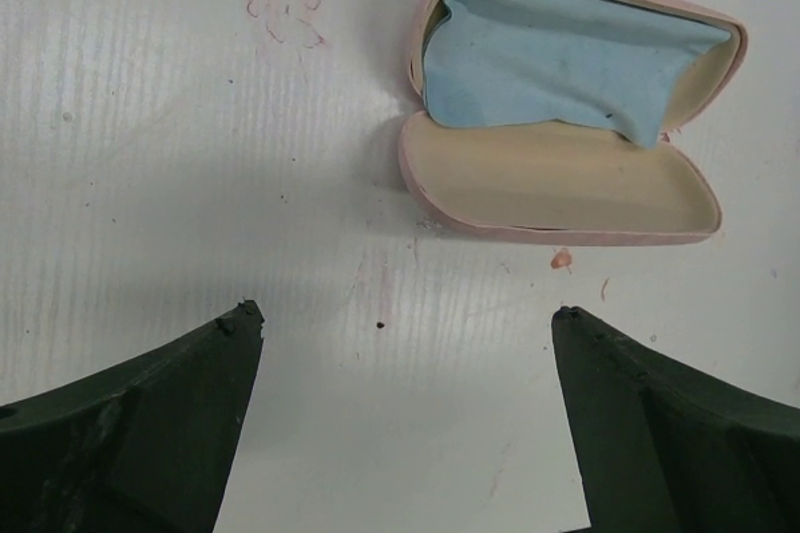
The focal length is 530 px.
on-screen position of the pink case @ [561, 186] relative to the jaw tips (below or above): above
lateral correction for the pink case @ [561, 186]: right
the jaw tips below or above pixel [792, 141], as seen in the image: below
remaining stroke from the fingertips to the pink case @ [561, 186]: 4.0 in
